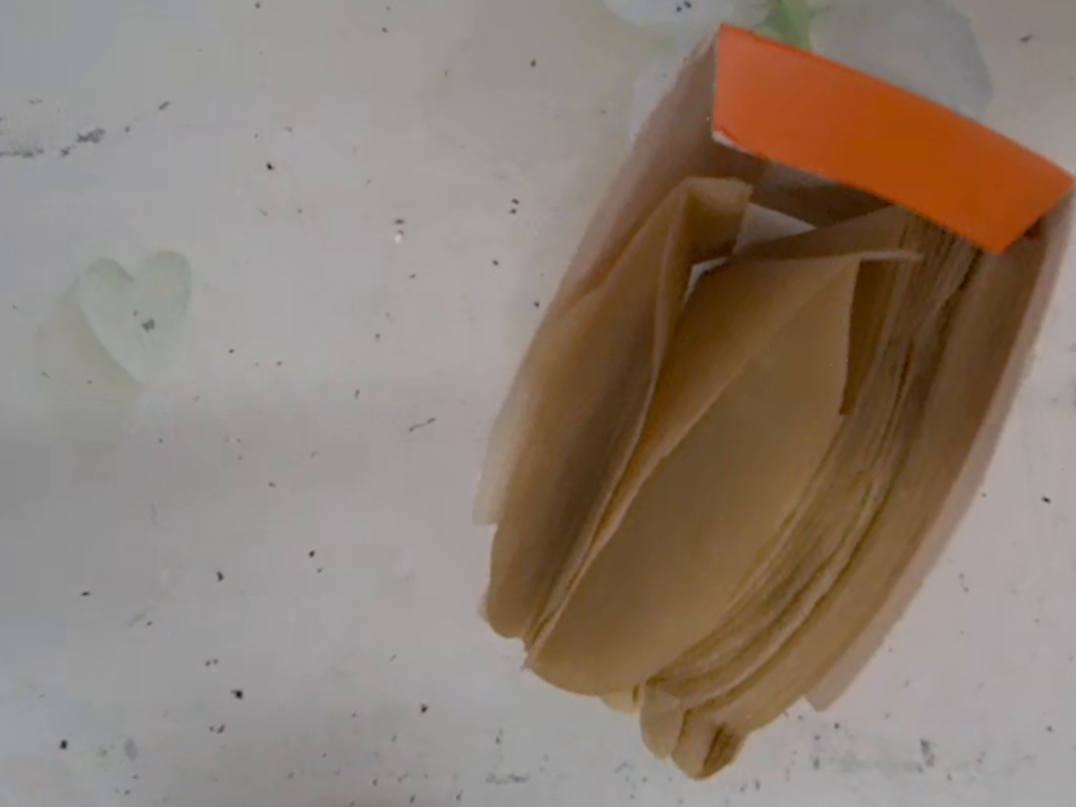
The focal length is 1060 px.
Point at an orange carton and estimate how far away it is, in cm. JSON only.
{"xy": [885, 156], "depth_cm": 15.0}
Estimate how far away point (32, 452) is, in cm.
29.3
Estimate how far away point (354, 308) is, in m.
0.28
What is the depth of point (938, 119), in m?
0.14
